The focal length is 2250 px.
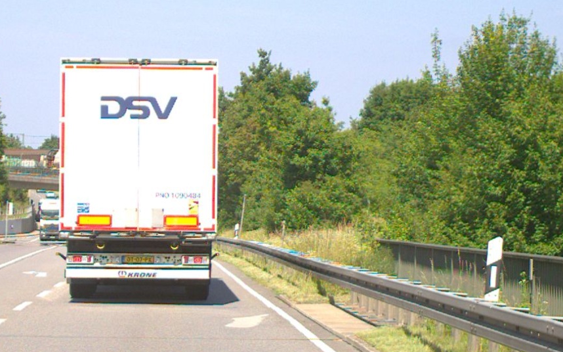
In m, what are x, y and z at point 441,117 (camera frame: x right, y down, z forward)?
(4.03, -1.47, 56.73)

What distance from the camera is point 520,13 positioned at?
4696 cm

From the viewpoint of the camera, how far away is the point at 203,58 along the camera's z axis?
1401 inches

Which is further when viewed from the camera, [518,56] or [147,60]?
[518,56]

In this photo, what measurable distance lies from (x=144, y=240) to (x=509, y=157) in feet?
31.3

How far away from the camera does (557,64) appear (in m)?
47.2

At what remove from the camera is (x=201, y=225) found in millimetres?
35617

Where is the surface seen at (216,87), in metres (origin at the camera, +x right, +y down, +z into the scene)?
(-1.02, -1.38, 35.64)

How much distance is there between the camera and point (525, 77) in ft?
153

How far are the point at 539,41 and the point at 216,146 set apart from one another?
42.9 ft

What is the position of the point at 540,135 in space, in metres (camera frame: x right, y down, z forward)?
(5.12, -0.79, 44.76)

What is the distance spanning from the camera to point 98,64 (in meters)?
35.8

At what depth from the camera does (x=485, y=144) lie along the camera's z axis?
55274mm

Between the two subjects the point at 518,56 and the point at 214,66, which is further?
the point at 518,56

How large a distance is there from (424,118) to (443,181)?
1193 cm

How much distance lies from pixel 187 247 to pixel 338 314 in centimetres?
623

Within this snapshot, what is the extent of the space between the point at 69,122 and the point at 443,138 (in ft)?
72.9

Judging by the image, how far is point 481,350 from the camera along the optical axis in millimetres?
22371

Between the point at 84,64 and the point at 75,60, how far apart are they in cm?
31

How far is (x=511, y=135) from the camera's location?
46.0 meters
